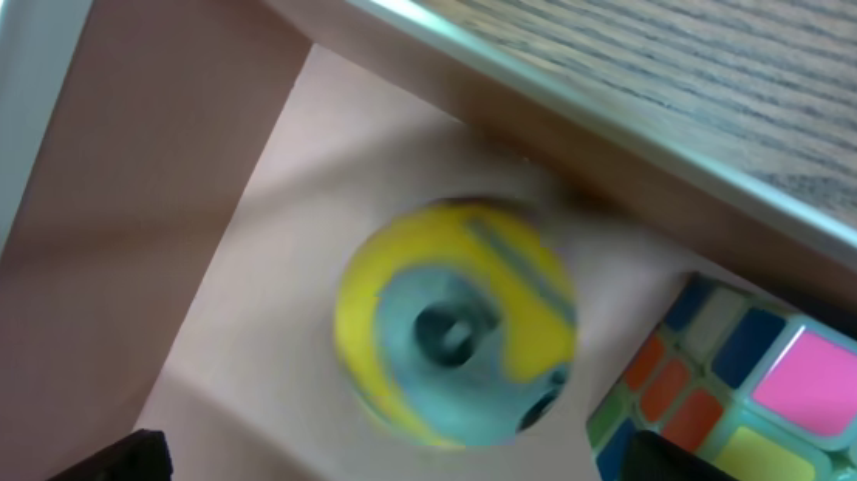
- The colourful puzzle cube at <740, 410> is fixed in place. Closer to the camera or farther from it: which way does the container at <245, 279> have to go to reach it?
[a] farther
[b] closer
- [b] closer
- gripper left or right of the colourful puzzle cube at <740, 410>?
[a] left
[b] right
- [a] left
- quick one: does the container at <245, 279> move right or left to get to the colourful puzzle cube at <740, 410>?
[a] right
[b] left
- [a] right
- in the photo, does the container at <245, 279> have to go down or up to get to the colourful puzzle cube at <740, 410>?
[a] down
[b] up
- [a] down
